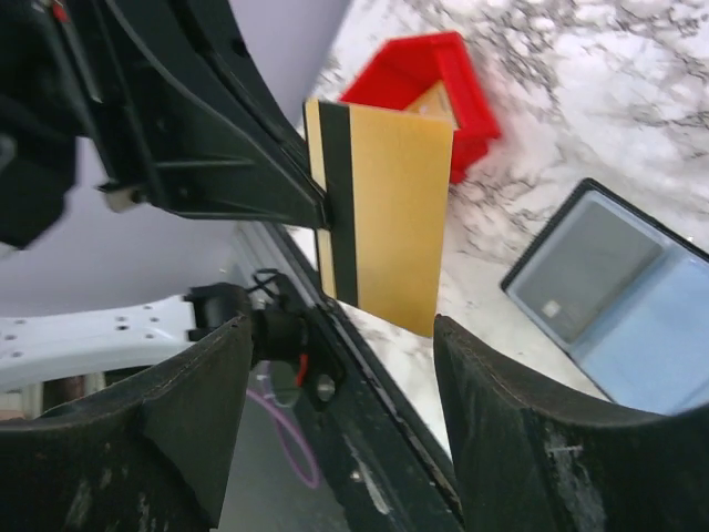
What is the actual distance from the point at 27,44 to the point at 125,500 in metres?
0.204

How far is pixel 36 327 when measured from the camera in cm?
39.3

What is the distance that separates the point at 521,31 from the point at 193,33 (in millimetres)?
308

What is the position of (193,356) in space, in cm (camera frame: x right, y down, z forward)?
(-4.0, 2.1, 10.6)

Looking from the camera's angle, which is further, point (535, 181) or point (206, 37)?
point (535, 181)

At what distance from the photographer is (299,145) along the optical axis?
166mm

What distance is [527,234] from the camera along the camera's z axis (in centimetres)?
34.3

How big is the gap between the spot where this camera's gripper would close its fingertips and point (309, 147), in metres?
0.064

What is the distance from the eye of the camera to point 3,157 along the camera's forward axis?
0.228 meters

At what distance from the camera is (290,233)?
624mm

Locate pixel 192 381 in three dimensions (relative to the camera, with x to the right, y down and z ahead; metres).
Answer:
(-0.037, 0.025, 0.096)

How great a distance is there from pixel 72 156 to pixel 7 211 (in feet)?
0.161

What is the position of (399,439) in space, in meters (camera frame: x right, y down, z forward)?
(0.040, 0.165, 0.419)

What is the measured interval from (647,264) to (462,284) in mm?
148

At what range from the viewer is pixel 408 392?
1.372ft

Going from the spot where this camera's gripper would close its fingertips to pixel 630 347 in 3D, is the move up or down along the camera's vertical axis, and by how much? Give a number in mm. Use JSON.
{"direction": "down", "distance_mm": 29}

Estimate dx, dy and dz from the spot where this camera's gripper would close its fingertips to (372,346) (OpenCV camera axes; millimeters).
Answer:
(22, 63, 315)

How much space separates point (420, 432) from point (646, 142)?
296 millimetres

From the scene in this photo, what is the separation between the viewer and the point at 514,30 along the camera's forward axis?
14.77 inches

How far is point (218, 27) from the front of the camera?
0.570ft

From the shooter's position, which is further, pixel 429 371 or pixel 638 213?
pixel 429 371

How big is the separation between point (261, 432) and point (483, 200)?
44.2 cm

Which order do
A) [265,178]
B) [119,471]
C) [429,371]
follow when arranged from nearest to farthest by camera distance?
[119,471]
[265,178]
[429,371]

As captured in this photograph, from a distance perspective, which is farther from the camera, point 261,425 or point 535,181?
point 261,425

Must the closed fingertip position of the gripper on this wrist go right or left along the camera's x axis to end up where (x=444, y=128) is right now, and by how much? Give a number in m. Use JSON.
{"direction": "right", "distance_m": 0.030}

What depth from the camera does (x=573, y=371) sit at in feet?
0.993

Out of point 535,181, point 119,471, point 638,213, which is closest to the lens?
point 119,471
